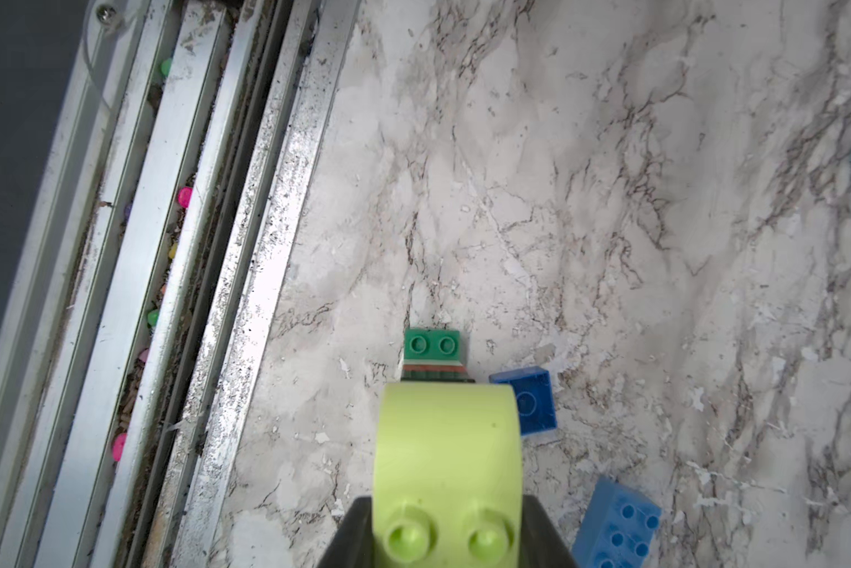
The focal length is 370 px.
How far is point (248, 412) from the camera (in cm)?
22.6
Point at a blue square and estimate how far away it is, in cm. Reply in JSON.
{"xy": [530, 379], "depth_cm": 21.5}
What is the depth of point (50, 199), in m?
0.21
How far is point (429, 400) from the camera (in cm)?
8.5
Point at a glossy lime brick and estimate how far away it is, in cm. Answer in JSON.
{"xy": [449, 428], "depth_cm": 8.1}
